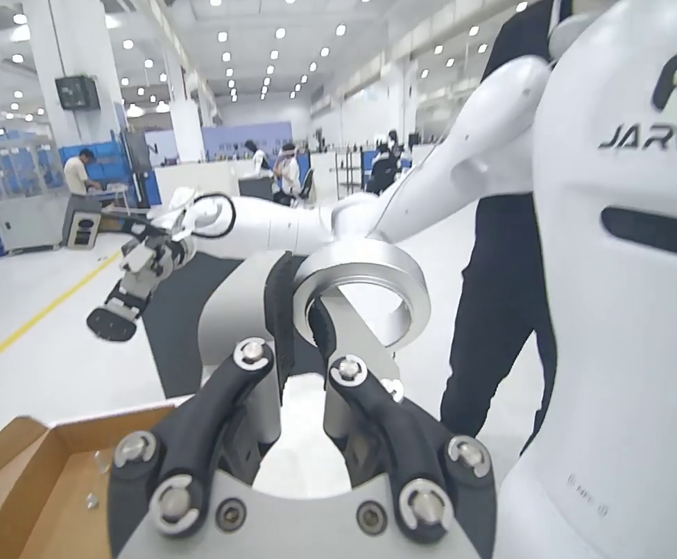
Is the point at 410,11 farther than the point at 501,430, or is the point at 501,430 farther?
the point at 410,11

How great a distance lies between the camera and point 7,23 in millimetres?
4410

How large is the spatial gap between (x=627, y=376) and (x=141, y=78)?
8121 mm

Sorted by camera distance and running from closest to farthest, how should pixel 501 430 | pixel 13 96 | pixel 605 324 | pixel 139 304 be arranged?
pixel 605 324 < pixel 139 304 < pixel 501 430 < pixel 13 96

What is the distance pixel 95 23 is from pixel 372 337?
6561 millimetres

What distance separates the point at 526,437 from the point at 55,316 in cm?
348.9

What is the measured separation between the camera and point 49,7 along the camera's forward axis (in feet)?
12.234

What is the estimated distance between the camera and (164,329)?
119.4 cm

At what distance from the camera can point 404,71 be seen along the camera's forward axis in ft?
22.460

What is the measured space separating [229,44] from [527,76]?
25.726ft

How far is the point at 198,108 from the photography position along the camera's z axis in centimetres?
630.0

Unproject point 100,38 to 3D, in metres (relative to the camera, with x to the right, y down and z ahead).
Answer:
(-3.464, -3.549, 4.315)

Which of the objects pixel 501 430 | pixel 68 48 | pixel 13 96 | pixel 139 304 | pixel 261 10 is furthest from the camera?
pixel 261 10

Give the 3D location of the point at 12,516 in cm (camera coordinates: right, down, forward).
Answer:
(-44.6, 32.9, 37.0)

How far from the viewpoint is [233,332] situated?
90 millimetres

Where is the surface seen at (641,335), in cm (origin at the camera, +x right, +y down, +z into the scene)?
(19.0, 3.5, 21.6)

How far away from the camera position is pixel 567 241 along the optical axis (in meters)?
0.253

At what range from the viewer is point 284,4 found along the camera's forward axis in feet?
20.194

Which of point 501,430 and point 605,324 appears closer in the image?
point 605,324

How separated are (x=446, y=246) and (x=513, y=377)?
2.361 m

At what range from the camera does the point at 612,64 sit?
7.85 inches

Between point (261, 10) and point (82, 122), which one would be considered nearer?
point (82, 122)

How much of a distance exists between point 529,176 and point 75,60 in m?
6.099
